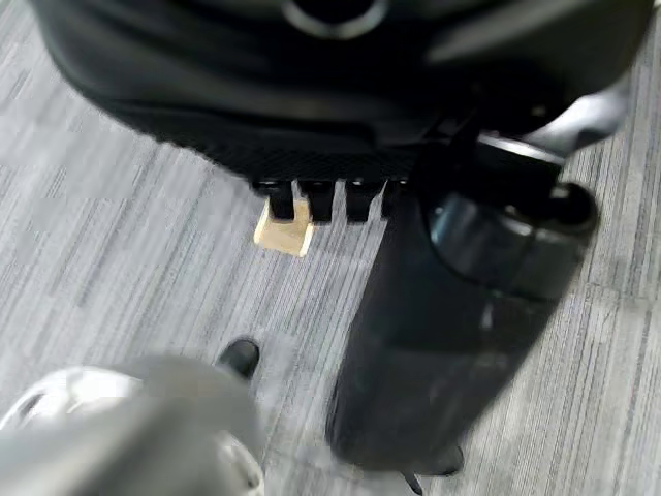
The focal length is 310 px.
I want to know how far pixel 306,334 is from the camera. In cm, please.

Roughly 61.6 cm

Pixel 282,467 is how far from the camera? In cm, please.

Roughly 56.6 cm

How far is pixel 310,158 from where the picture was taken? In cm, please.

Roughly 6.0 cm

